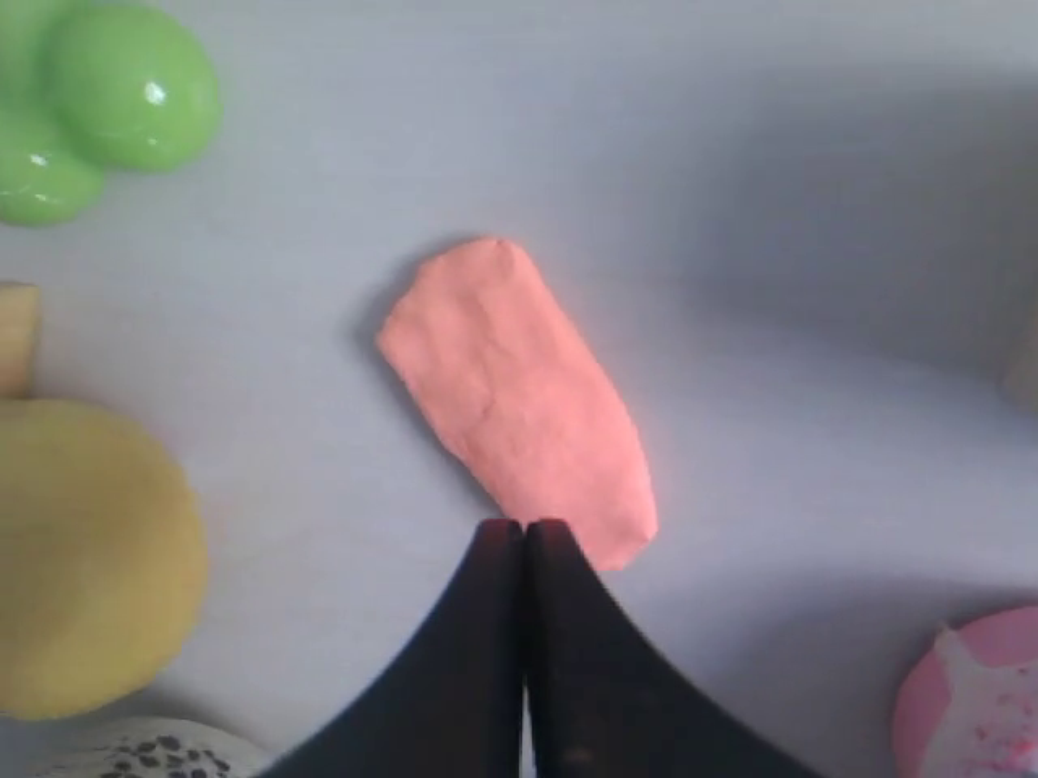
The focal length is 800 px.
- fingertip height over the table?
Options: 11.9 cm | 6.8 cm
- 6.8 cm
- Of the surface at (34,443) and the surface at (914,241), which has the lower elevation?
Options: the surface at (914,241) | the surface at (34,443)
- the surface at (914,241)
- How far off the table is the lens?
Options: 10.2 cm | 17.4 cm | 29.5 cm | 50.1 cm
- 17.4 cm
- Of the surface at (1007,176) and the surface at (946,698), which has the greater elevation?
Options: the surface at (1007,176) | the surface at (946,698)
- the surface at (946,698)
